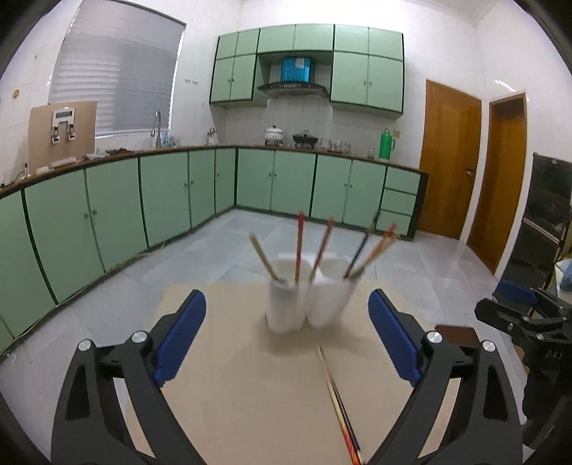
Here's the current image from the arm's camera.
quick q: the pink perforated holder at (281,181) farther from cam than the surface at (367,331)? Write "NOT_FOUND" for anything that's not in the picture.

NOT_FOUND

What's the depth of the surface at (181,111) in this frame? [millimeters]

1971

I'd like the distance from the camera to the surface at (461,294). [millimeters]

1261

